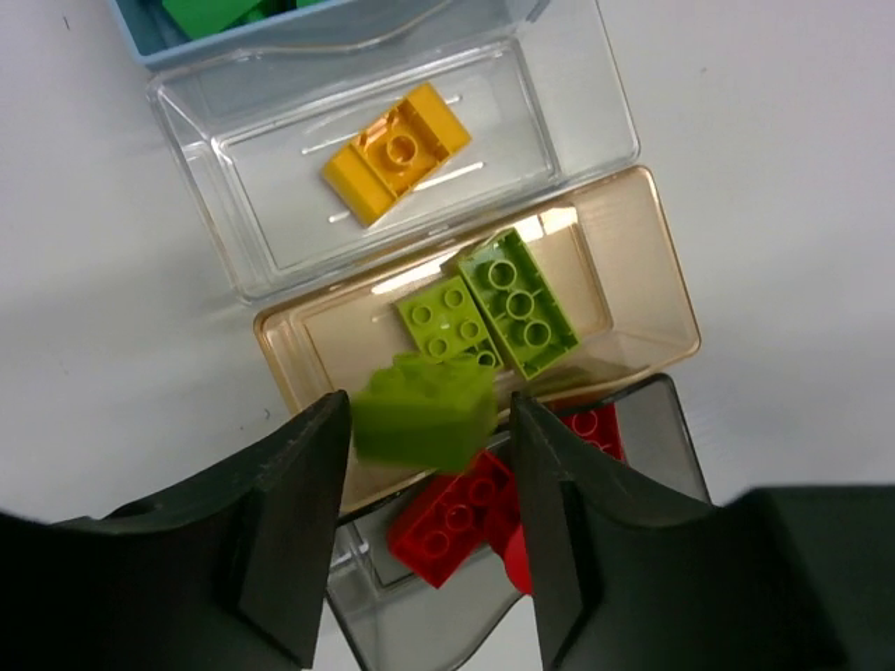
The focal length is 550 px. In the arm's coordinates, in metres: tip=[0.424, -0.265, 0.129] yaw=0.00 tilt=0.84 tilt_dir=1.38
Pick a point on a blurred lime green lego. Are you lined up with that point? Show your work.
Blurred lime green lego: at (424, 410)
Going straight down, the gripper lands at: (428, 404)
Gap right in the picture ≈ -0.002 m
Gap up in the picture ≈ -0.001 m
Picture right, in the arm's axes = (cos(yaw), sin(yaw)) = (cos(0.00), sin(0.00)) = (1.000, 0.000)
Picture up, in the arm's axes = (-sin(yaw), cos(yaw)) = (0.000, 1.000)
Move = gap right × picture right + gap up × picture up = -0.002 × (1.000, 0.000) + (-0.001) × (0.000, 1.000) = (-0.002, -0.001) m
Goal = tip + move = (0.424, -0.265) + (-0.002, -0.001) = (0.422, -0.266) m
Length of the move = √((-0.002)² + (-0.001)²) = 0.002 m
Lined up (within 0.02 m)? 0.002 < 0.02, so yes
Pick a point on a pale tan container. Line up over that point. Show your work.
Pale tan container: at (657, 280)
Going straight down, the gripper lands at: (428, 404)
Gap right in the picture ≈ 0.109 m
Gap up in the picture ≈ 0.036 m
Picture right, in the arm's axes = (cos(yaw), sin(yaw)) = (cos(0.00), sin(0.00)) = (1.000, 0.000)
Picture up, in the arm's axes = (-sin(yaw), cos(yaw)) = (0.000, 1.000)
Move = gap right × picture right + gap up × picture up = 0.109 × (1.000, 0.000) + 0.036 × (0.000, 1.000) = (0.109, 0.036) m
Goal = tip + move = (0.424, -0.265) + (0.109, 0.036) = (0.533, -0.229) m
Length of the move = √(0.109² + 0.036²) = 0.115 m
Lined up before the move (within 0.02 m)? 0.115 ≥ 0.02, so no
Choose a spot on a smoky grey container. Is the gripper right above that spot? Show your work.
Smoky grey container: at (685, 448)
Going straight down, the gripper lands at: (428, 404)
Gap right in the picture ≈ 0.118 m
Gap up in the picture ≈ -0.035 m
Picture right, in the arm's axes = (cos(yaw), sin(yaw)) = (cos(0.00), sin(0.00)) = (1.000, 0.000)
Picture up, in the arm's axes = (-sin(yaw), cos(yaw)) = (0.000, 1.000)
Move = gap right × picture right + gap up × picture up = 0.118 × (1.000, 0.000) + (-0.035) × (0.000, 1.000) = (0.118, -0.035) m
Goal = tip + move = (0.424, -0.265) + (0.118, -0.035) = (0.542, -0.300) m
Length of the move = √(0.118² + (-0.035)²) = 0.123 m
Lined up (within 0.02 m)? 0.123 ≥ 0.02, so no
